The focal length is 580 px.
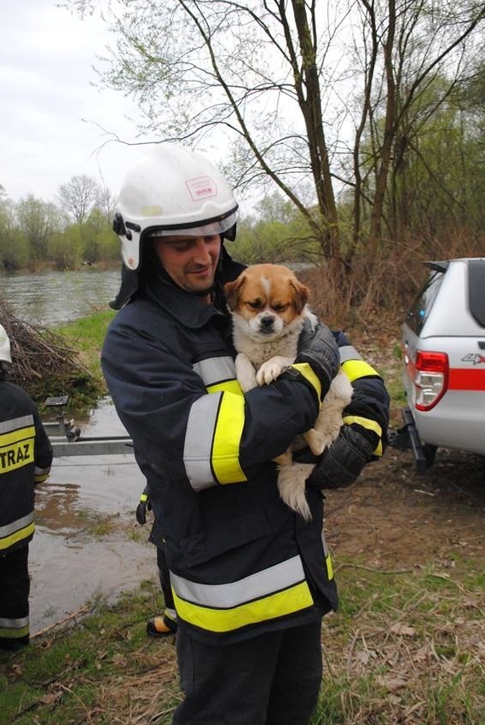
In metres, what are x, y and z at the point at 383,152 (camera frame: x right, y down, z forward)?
(3.79, -5.63, 15.61)

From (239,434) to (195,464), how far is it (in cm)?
16

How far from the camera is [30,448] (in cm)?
434

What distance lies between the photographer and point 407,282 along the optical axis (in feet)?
46.1

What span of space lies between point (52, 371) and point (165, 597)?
8.74 metres

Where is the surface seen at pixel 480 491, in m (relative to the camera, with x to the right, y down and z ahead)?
(2.39, 1.29, 5.92)

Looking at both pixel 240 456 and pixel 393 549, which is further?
pixel 393 549

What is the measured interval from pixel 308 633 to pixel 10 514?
2704mm

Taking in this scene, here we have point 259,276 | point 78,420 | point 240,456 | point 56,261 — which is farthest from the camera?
point 56,261

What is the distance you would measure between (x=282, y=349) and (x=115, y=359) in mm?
1047

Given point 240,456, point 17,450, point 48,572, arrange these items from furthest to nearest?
point 48,572 → point 17,450 → point 240,456

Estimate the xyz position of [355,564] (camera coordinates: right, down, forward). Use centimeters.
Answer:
(90, 162, 469)

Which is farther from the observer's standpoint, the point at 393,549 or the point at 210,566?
the point at 393,549

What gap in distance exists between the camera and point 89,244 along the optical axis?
125 ft

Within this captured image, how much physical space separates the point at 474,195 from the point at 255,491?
20.0 metres

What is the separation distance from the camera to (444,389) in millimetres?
4969

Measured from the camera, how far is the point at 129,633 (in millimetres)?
4158

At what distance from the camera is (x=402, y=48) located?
15333 millimetres

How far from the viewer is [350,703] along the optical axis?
298 centimetres

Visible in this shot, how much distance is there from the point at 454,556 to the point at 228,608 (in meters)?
3.46

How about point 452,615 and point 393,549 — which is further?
point 393,549

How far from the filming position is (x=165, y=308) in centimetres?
199

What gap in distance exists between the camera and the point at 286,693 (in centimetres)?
217
